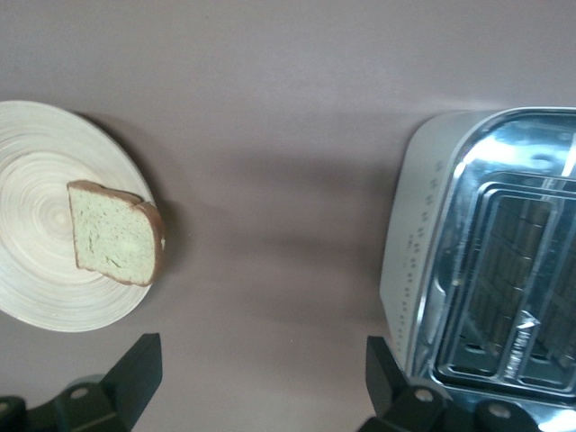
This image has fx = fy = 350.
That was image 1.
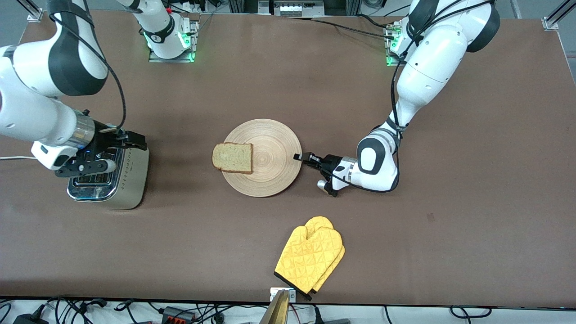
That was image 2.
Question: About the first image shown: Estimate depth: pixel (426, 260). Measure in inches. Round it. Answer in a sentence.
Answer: The camera is 10 inches from pixel (426, 260).

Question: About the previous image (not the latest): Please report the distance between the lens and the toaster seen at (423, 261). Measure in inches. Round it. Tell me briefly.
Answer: Approximately 10 inches.

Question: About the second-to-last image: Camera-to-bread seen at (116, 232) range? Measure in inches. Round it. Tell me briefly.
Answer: About 16 inches from the camera.

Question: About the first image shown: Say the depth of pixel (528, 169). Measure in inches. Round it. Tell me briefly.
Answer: About 9 inches from the camera.

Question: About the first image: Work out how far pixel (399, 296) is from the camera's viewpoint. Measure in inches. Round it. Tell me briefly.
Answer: Estimated at 13 inches.

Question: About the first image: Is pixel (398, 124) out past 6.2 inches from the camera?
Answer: yes

